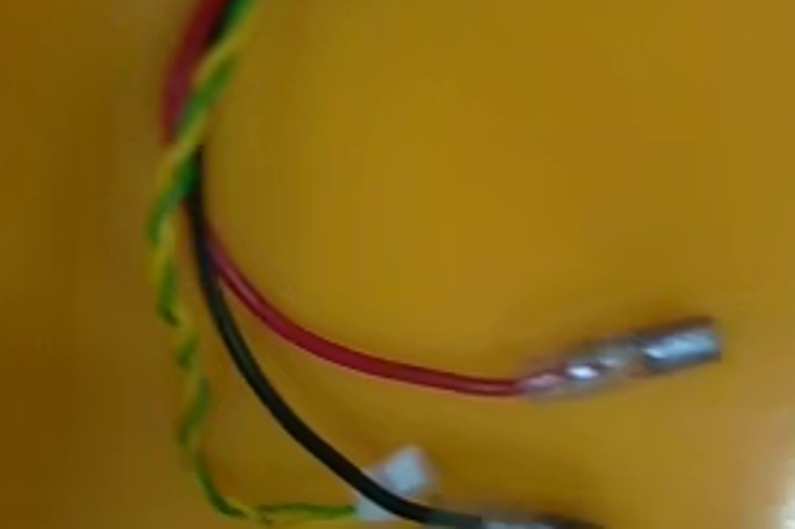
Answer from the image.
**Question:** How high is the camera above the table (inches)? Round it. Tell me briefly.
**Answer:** The camera is at 4in.

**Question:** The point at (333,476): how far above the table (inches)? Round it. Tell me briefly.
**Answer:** It's 0in up.

